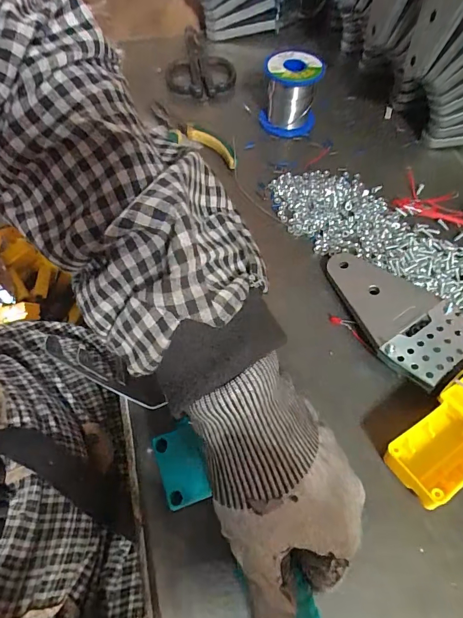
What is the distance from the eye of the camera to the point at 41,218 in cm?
18.5

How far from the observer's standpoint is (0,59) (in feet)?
0.511

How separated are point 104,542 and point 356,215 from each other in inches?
15.74

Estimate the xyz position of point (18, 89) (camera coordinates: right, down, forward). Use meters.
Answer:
(-0.093, -0.096, 0.165)

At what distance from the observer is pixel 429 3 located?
14.23 inches

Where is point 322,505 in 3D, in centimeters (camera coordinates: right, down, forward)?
(4.0, 8.7, 16.8)

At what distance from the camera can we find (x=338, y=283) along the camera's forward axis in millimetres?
333

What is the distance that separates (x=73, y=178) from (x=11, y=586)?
0.281m

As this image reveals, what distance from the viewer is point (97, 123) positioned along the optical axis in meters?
0.170

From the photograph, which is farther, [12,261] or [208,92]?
[12,261]

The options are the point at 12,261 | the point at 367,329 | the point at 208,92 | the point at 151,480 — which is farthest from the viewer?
the point at 12,261

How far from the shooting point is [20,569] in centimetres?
27.0

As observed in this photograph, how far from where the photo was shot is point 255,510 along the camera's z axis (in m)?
0.161

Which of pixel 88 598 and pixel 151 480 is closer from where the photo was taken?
pixel 151 480

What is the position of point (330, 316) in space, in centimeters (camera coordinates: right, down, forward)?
(8.5, 0.6, 32.6)

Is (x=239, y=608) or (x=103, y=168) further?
(x=239, y=608)

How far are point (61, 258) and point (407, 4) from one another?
424mm

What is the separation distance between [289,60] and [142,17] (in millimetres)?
310

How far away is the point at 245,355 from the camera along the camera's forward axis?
16.6cm

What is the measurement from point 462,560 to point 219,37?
64.4cm

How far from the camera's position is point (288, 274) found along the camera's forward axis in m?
0.348

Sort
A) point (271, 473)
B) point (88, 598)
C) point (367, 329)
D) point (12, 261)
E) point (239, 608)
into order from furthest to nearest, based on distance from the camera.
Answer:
point (12, 261), point (88, 598), point (367, 329), point (239, 608), point (271, 473)

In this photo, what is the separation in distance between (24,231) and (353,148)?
37.8cm
